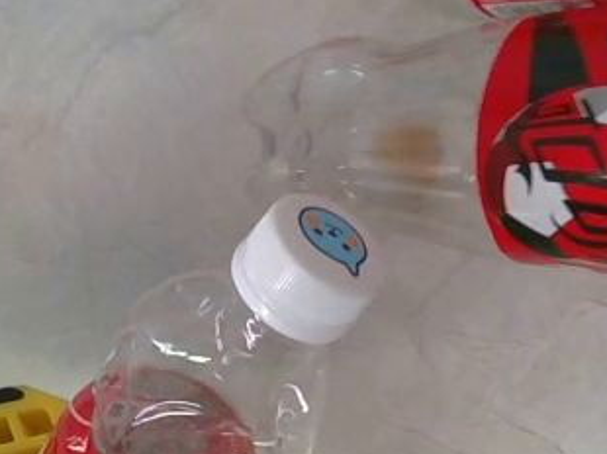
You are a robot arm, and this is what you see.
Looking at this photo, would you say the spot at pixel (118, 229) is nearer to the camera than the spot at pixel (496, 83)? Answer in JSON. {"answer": false}
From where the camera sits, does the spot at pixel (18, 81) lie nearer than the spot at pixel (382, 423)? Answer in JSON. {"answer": false}
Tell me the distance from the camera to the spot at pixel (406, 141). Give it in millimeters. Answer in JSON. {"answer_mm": 306}
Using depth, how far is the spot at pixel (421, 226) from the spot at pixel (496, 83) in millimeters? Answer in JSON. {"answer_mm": 100}
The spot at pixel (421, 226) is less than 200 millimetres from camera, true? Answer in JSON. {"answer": false}
